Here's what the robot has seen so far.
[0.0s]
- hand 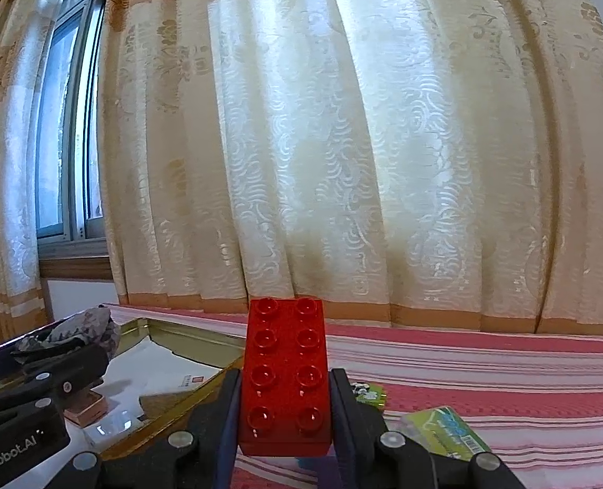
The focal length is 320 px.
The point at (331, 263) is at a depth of 51.6 centimeters.
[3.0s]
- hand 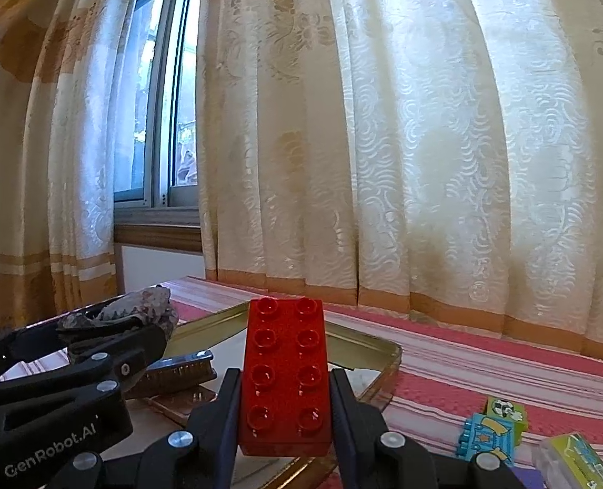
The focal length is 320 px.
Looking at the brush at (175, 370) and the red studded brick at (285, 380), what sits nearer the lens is the red studded brick.
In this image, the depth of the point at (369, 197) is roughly 47.9 centimeters.
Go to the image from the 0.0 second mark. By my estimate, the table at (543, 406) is 23.8 centimeters from the camera.
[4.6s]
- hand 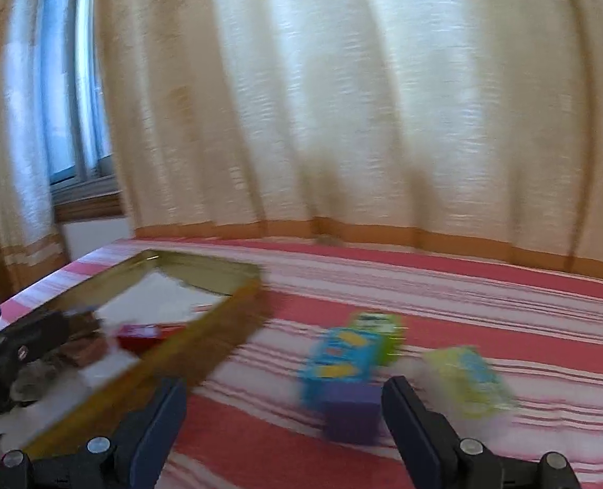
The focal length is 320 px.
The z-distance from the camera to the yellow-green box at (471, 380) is 18.2 centimeters.
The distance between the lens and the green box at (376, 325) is 24.6 centimeters.
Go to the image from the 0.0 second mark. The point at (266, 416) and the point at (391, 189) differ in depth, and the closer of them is the point at (266, 416).
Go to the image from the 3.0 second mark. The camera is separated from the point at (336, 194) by 51.4 centimeters.
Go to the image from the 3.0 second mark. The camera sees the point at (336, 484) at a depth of 17.6 centimeters.
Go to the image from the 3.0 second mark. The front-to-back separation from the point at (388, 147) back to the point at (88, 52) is 25.3 centimeters.
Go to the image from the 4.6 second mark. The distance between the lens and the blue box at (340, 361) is 20.7 centimeters.
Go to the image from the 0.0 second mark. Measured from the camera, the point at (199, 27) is 49.3 centimeters away.
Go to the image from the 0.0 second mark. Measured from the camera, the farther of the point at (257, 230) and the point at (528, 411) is the point at (257, 230).
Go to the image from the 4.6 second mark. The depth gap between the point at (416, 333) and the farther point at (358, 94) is 12.2 centimeters.
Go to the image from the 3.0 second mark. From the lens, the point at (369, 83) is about 43.6 centimeters away.
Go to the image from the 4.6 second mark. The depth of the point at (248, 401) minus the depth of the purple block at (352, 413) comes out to 4.9 centimeters.
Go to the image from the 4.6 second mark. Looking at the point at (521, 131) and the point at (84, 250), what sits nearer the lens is the point at (521, 131).
